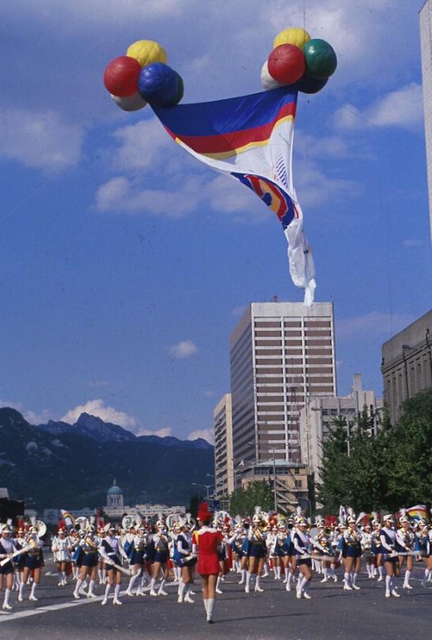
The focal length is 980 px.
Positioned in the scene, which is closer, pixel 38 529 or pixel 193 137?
pixel 193 137

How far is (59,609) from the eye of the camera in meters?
22.3

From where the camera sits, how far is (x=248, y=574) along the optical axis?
89.9 feet

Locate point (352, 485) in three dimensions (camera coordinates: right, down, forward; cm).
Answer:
(816, 992, 5853)

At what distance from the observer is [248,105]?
20.3 m

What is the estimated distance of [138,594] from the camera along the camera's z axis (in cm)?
2666

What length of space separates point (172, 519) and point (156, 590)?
12038 mm

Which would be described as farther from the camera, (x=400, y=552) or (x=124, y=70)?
(x=400, y=552)

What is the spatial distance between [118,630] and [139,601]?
784 centimetres

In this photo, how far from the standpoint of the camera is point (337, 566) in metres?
32.8

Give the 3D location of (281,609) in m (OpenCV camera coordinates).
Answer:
(1.40, 6.17, 20.86)

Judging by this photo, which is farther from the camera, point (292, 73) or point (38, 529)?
point (38, 529)

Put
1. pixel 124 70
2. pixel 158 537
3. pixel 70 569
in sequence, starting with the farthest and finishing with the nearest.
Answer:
pixel 70 569, pixel 158 537, pixel 124 70

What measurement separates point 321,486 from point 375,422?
6.83 m

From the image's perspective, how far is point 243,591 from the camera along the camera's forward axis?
2748 centimetres

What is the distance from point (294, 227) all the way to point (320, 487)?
5982cm

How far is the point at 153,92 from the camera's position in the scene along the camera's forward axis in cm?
1920

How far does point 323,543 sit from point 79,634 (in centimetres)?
1619

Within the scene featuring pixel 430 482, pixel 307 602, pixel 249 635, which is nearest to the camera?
pixel 249 635

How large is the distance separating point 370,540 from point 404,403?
3928 cm

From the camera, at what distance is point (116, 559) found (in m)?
23.8

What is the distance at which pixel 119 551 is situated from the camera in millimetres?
24312

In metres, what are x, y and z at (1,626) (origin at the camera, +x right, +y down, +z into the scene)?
(-3.91, 5.60, 17.89)
